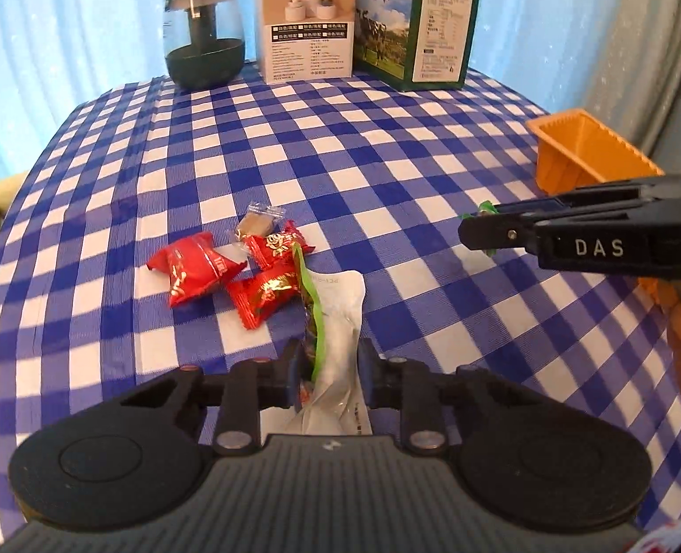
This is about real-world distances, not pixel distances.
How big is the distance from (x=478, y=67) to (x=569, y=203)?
2.592 ft

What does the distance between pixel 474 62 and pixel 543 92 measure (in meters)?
0.24

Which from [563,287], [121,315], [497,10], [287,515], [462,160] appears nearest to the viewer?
[287,515]

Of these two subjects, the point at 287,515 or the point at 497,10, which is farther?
the point at 497,10

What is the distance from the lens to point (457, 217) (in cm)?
25.5

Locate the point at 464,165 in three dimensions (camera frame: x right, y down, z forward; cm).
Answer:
(12.6, -11.1, 30.5)

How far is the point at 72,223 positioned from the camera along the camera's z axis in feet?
0.73

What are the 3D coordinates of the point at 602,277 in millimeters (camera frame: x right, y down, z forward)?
(237, 3, 229)

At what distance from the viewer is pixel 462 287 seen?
214 mm

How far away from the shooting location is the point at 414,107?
1.233ft

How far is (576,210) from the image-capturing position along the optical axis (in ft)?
0.37

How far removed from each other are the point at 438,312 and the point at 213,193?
0.645 ft

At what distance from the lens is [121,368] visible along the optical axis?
15.9 cm

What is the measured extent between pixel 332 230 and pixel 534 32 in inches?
34.75

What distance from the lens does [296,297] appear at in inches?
7.87

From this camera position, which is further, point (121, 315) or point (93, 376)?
point (121, 315)

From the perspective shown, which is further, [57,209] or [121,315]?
[57,209]

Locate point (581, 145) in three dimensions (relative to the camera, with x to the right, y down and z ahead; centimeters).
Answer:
(34.0, -17.9, 34.4)

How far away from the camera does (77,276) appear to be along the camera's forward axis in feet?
0.63

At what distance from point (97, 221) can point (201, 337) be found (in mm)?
160

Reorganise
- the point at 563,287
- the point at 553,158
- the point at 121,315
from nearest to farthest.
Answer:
the point at 121,315, the point at 563,287, the point at 553,158

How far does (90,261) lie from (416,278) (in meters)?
0.24

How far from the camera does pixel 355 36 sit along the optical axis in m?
0.44
